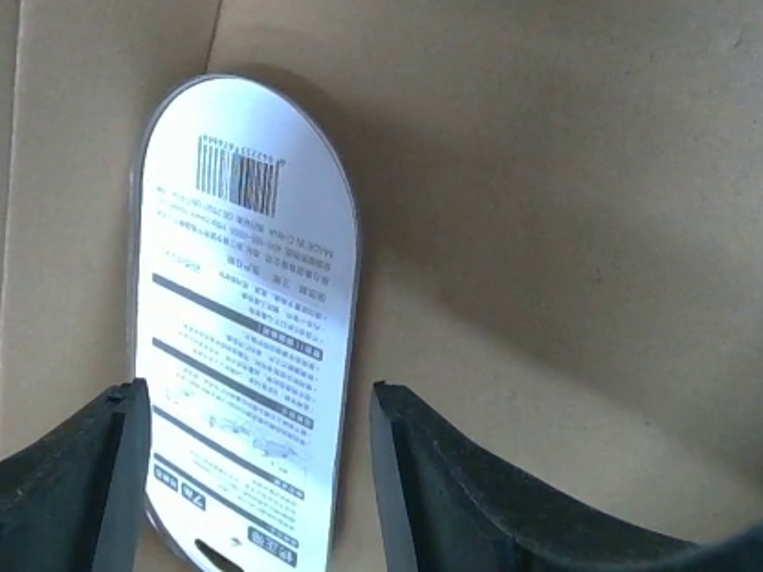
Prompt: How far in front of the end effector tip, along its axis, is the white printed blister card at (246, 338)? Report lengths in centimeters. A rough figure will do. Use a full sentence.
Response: The fingertips would draw even with the white printed blister card at (246, 338) after a forward move of 4 cm.

